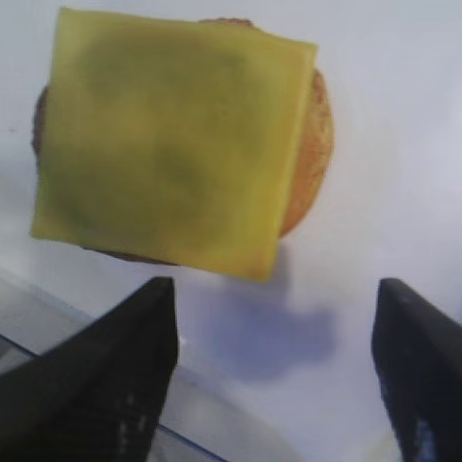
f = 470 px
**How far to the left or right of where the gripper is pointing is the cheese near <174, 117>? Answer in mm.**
left by 34 mm

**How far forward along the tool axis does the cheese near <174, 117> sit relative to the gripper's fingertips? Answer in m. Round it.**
0.06 m

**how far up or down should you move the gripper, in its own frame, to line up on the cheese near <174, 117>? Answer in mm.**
up by 41 mm

